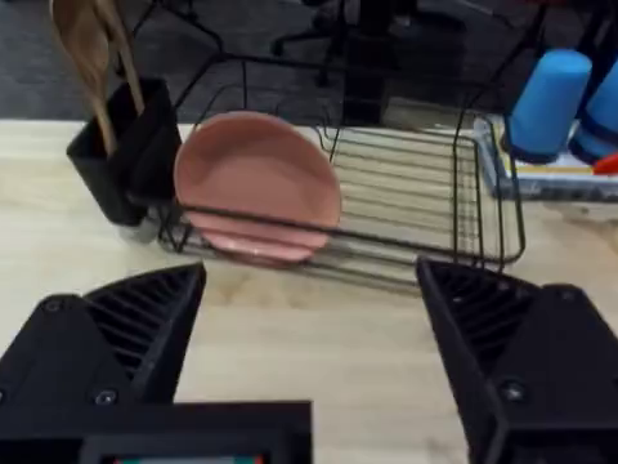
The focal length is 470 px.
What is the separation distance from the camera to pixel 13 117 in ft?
7.36

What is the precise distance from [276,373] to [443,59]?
2532 millimetres

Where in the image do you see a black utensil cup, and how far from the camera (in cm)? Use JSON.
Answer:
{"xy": [125, 155], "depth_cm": 47.8}

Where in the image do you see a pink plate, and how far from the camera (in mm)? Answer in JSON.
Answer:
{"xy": [258, 183], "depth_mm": 490}

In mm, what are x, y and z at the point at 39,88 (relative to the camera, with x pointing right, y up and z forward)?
(-1401, 747, 2417)

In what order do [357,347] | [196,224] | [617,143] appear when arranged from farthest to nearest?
[617,143] > [196,224] > [357,347]

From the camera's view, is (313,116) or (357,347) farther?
(313,116)

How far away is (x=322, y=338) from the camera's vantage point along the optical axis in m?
0.48

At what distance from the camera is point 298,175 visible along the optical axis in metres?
0.47

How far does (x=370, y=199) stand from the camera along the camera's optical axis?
60.5cm

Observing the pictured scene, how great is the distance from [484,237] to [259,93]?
6.451 feet

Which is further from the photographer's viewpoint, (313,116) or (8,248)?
(313,116)

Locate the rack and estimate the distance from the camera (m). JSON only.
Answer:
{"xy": [402, 193], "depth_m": 0.613}

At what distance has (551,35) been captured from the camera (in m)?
2.73

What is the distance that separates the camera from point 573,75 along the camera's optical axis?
0.51 meters

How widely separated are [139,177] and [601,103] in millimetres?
539

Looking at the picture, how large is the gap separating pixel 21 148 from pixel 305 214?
451mm

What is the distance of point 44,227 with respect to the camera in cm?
56.8

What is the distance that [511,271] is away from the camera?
21.03 inches

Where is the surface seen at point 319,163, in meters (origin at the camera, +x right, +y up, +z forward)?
(0.010, 0.066, 0.446)
